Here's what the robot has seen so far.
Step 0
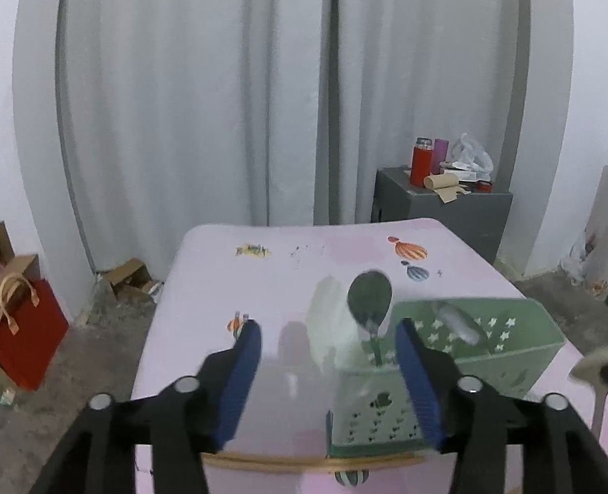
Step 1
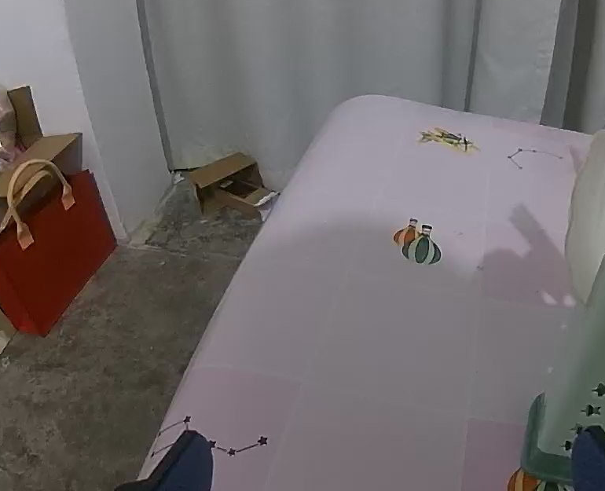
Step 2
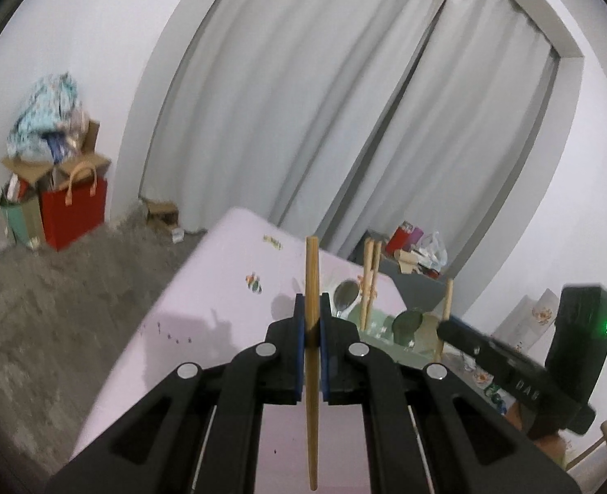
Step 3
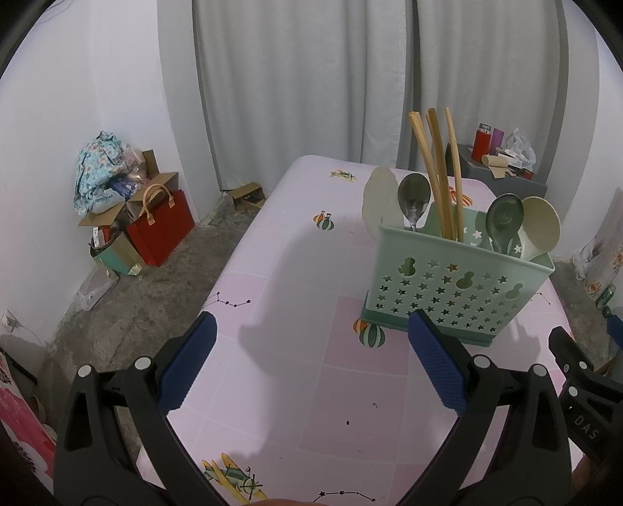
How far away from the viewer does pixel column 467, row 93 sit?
about 867 mm
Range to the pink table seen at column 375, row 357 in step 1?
about 309 mm
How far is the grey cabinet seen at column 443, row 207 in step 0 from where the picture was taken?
about 1124 mm
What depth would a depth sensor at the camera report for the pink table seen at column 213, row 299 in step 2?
about 424 mm
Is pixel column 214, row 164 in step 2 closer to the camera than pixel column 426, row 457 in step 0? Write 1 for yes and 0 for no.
0
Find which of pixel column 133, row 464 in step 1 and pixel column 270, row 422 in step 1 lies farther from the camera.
pixel column 133, row 464 in step 1
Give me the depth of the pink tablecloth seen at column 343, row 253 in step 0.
about 566 mm
